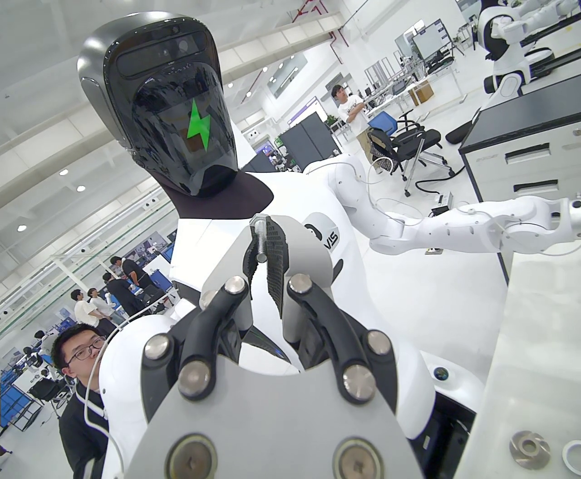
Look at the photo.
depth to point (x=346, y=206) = 49 cm
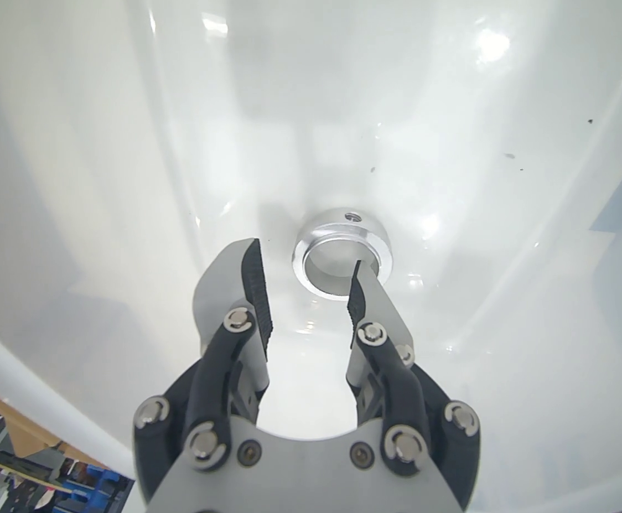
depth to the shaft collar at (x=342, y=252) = 14 cm
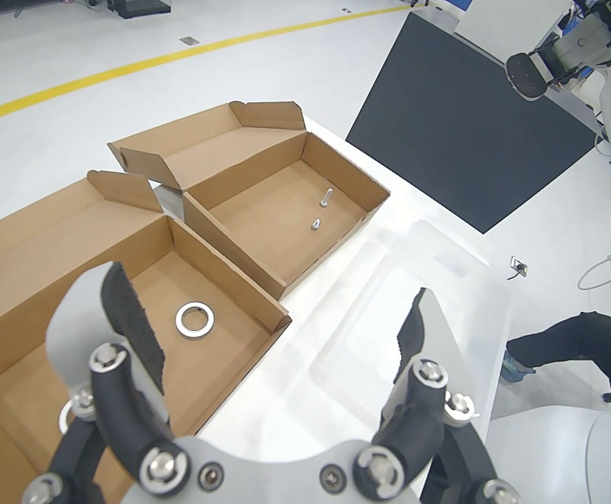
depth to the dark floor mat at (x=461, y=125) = 114 cm
